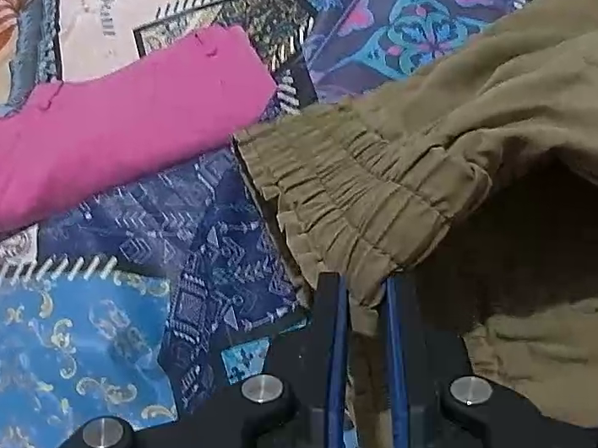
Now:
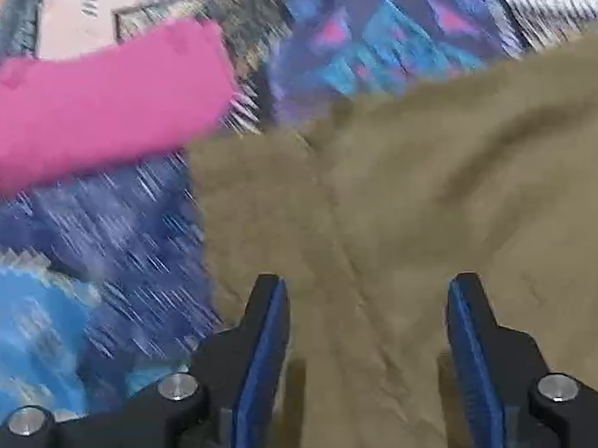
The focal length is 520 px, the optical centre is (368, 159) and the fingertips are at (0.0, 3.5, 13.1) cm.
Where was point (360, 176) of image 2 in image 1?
[414, 135]
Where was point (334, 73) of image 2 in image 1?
[366, 55]
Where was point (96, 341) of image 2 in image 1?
[179, 331]
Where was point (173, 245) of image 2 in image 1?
[245, 228]
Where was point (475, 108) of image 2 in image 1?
[506, 65]
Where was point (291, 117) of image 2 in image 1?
[334, 98]
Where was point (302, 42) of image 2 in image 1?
[330, 31]
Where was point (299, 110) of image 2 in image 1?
[340, 91]
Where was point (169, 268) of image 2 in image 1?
[246, 249]
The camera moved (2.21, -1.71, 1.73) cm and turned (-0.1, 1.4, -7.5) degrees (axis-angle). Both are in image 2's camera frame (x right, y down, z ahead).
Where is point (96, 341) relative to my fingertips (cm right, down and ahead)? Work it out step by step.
Same point in image 1: (179, 331)
Lens distortion: too large to triangulate
Depth ≈ 21.6 cm
Right of the camera ≈ -13.2 cm
Down from the camera ≈ 8.8 cm
Offset = (right, down, depth) − fingertips = (-13.2, 8.8, 21.6) − (0.0, 3.5, 13.1) = (-13.2, 5.3, 8.5) cm
Would the fingertips close on that exact spot? no
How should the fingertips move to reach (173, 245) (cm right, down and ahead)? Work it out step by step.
Same point in image 1: (245, 228)
Lens distortion: too large to triangulate
Depth ≈ 23.6 cm
Right of the camera ≈ -9.4 cm
Down from the camera ≈ 4.2 cm
Offset = (right, down, depth) − fingertips = (-9.4, 4.2, 23.6) − (0.0, 3.5, 13.1) = (-9.4, 0.7, 10.5) cm
Would the fingertips close on that exact spot? no
